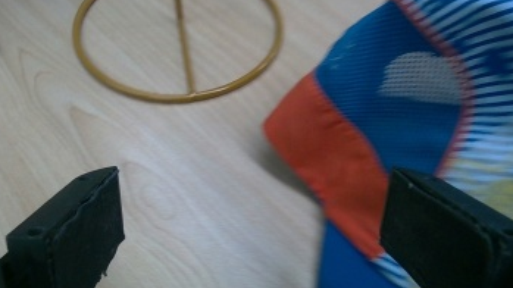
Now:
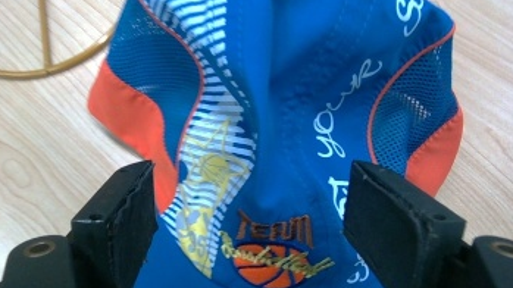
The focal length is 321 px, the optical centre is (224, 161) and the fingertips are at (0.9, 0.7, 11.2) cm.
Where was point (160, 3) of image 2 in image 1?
[467, 10]
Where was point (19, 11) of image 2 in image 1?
[158, 40]
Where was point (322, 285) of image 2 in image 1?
out of view
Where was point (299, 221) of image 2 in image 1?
out of view
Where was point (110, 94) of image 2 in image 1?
[307, 117]
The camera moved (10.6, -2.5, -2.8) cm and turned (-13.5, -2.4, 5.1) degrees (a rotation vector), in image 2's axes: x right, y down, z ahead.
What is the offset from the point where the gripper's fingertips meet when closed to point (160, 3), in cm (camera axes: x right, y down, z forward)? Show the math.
Match in image 1: (467, 10)
Lens distortion: small
Corrected for the turn = (467, 10) rotated by (13.5, 2.4, -5.1) degrees = (513, -133)
Parallax in x = 513 - 160 = 353 px
Pixels from centre = 513 - 224 = 289 px
Depth = (focal length · move right - pixels from centre · move ahead) / parallax = (321 · 10.6 - 289 · (-2.8)) / 353 = (3402.6 - (-809.2)) / 353 = 4211.8 / 353 = 11.9 cm
Right of the camera = (x - centre x) · depth / focal length = (160 - 224) · 11.9 / 321 = -2.4 cm
Down from the camera = (y - centre y) · depth / focal length = (3 - 161) · 11.9 / 321 = -5.9 cm
Offset = (right, down, depth) - fingertips = (-2.4, -5.9, 11.9) - (0.9, 0.7, 11.2) = (-3.3, -6.6, 0.7) cm
Would closing now pinch that exact spot? no
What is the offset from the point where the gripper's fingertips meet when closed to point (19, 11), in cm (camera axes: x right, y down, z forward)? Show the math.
Match in image 1: (158, 40)
Lens distortion: small
Corrected for the turn = (158, 40) rotated by (13.5, 2.4, -5.1) degrees = (149, -48)
Parallax in x = 149 - 19 = 130 px
Pixels from centre = 149 - 224 = -75 px
Depth = (focal length · move right - pixels from centre · move ahead) / parallax = (321 · 10.6 - (-75) · (-2.8)) / 130 = (3402.6 - 210) / 130 = 3192.6 / 130 = 24.6 cm
Right of the camera ≈ -15.9 cm
Down from the camera ≈ -11.6 cm
Offset = (right, down, depth) - fingertips = (-15.9, -11.6, 24.6) - (0.9, 0.7, 11.2) = (-16.8, -12.3, 13.4) cm
Would closing now pinch that exact spot? no
